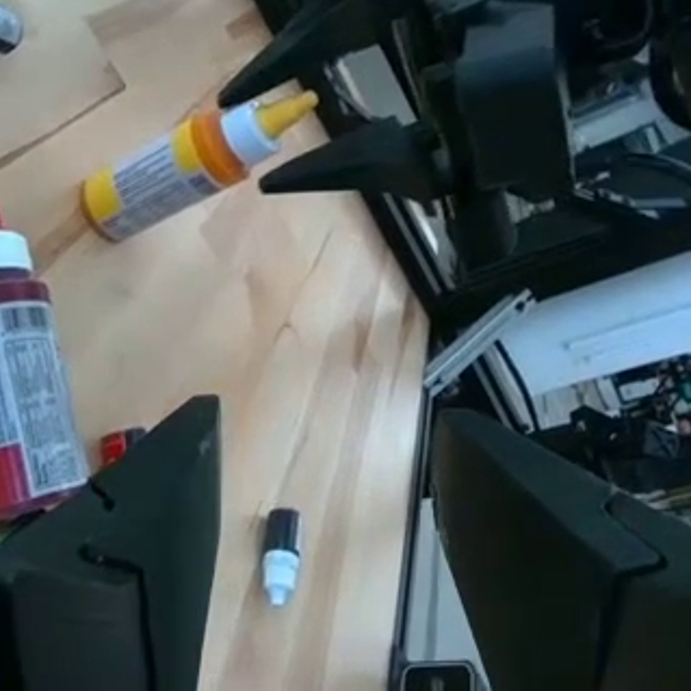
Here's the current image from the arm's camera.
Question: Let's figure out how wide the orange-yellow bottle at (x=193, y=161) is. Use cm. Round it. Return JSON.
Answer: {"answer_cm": 3}

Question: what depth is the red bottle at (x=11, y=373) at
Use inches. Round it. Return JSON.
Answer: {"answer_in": 9}

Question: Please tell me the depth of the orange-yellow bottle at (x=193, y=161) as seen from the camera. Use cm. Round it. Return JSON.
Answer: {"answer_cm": 30}

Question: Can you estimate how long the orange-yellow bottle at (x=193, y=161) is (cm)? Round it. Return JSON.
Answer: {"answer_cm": 12}

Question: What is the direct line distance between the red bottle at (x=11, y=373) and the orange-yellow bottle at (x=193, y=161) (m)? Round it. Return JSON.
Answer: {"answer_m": 0.13}

